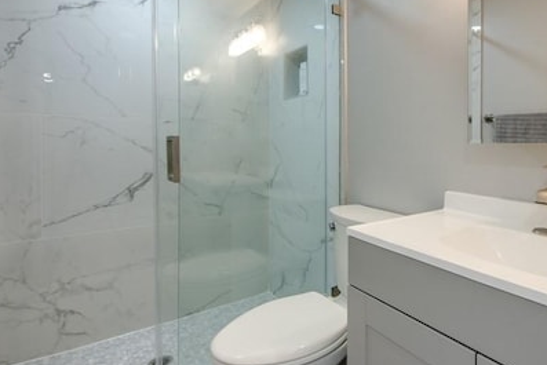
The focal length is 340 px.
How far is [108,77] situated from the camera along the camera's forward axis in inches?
82.5

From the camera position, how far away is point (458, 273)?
25.8 inches

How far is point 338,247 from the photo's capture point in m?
1.49

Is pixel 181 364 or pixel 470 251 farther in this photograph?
pixel 181 364

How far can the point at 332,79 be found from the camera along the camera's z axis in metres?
1.78

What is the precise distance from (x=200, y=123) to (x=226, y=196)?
0.40 meters

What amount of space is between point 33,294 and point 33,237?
29 cm

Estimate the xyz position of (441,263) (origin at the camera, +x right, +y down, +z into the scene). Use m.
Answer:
(0.36, 0.17, 0.69)

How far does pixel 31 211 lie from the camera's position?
205 cm

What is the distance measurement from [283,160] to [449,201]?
104cm

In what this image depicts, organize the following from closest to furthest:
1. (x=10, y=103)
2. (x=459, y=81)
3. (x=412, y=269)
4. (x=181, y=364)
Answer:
(x=412, y=269), (x=459, y=81), (x=181, y=364), (x=10, y=103)

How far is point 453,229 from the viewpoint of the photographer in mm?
935

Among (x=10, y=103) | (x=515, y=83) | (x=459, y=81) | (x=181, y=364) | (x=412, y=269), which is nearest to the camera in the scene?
(x=412, y=269)

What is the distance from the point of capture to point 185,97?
1567 millimetres

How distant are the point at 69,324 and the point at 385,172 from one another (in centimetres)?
185

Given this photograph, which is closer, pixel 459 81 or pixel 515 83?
pixel 515 83

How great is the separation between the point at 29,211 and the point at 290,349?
1610 mm

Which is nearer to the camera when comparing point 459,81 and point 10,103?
point 459,81

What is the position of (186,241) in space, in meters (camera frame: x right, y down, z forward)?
(-0.36, 0.25, 1.65)

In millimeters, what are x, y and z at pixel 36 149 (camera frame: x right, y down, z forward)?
(-1175, -191, 2017)

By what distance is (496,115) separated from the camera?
0.96 metres

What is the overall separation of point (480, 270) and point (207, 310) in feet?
4.61

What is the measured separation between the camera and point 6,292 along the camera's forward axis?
2.04 m
